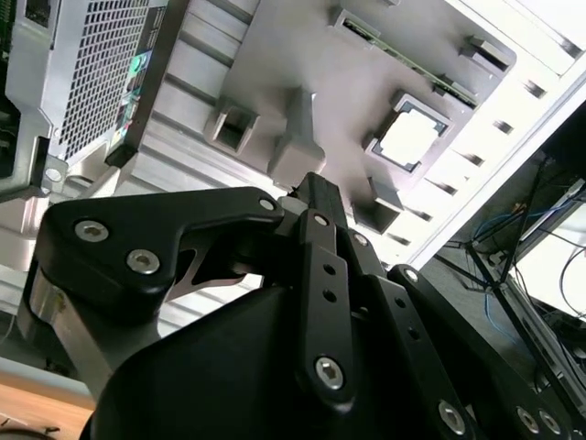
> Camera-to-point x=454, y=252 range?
1380 millimetres.
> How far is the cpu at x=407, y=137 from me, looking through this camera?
337 millimetres.
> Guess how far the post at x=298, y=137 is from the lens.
220 millimetres.
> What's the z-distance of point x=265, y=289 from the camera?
87 millimetres.
